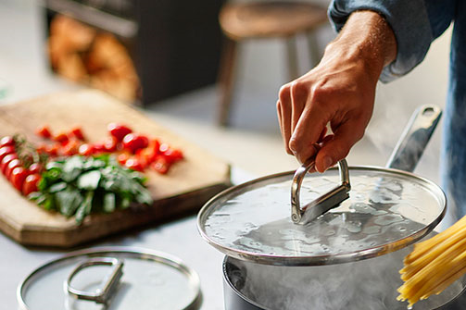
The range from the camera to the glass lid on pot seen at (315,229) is 1.39 m.
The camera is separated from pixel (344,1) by 1.65 m.
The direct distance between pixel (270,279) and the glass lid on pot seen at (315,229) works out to 0.10 m.
